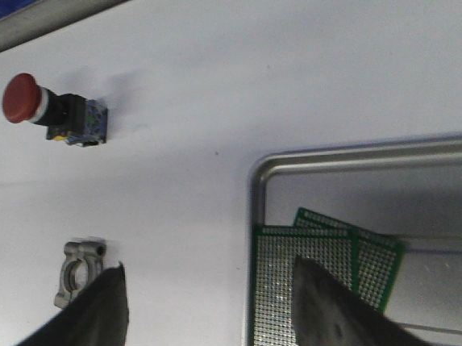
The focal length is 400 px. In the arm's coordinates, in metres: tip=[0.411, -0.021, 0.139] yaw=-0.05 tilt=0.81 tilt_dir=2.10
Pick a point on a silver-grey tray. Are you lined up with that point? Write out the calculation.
Silver-grey tray: pixel (400, 189)
Going straight down, the gripper lands at: (325, 297)
Error right in the image ≈ 0.046 m
Error up in the image ≈ 0.053 m
Image right, in the arm's axes = (cos(yaw), sin(yaw)) = (cos(-0.05), sin(-0.05)) = (0.999, -0.050)
Image up, in the arm's axes = (-sin(yaw), cos(yaw)) = (0.050, 0.999)
Move = error right * image right + error up * image up = 0.046 * (0.999, -0.050) + 0.053 * (0.050, 0.999) = (0.049, 0.051) m
Target = tip + move = (0.411, -0.021) + (0.049, 0.051) = (0.460, 0.030) m
Distance to move = sqrt(0.049^2 + 0.051^2) = 0.071 m
Lined up (within 0.02 m)? 0.071 >= 0.02, so no
